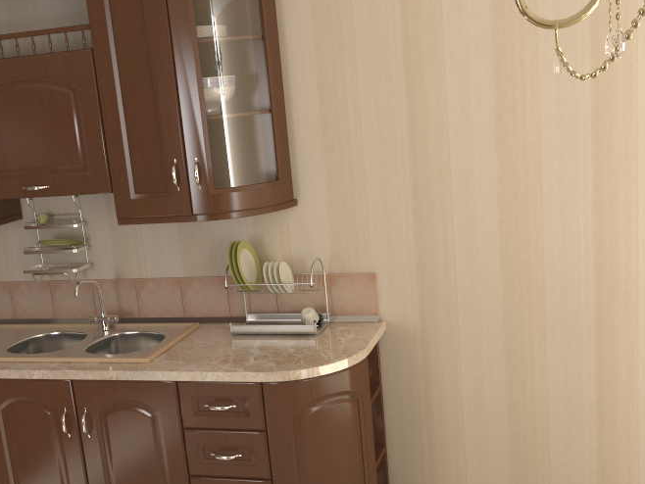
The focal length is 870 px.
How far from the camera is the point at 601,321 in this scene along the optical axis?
308cm

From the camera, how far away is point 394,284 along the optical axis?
326 cm

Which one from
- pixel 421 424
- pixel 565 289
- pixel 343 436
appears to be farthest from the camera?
pixel 421 424

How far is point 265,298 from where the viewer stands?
3399mm

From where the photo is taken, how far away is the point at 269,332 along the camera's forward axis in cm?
321

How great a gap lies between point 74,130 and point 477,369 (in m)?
1.72

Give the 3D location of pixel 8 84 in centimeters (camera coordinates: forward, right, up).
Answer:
(319, -115, 57)

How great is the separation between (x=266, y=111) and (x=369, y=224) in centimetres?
56

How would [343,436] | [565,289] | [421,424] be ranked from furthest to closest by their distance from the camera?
[421,424]
[565,289]
[343,436]

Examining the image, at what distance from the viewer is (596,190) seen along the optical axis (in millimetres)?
2999

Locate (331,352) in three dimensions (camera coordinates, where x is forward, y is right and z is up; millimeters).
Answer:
(2955, 32, -377)

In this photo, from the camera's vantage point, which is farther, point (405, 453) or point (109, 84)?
point (405, 453)

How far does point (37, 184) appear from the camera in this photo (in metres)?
3.23

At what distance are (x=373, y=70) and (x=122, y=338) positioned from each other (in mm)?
1428

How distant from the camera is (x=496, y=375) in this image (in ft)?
10.6

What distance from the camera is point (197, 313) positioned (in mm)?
3493

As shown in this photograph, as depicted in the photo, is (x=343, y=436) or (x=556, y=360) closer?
(x=343, y=436)

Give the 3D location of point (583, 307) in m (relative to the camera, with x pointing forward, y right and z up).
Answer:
(3.09, 0.92, -0.23)

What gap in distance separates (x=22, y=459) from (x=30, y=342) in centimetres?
52

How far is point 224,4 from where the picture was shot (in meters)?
2.99

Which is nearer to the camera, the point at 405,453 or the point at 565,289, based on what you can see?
the point at 565,289

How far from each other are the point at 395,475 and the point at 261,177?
1294 millimetres

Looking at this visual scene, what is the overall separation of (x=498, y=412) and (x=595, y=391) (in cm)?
36
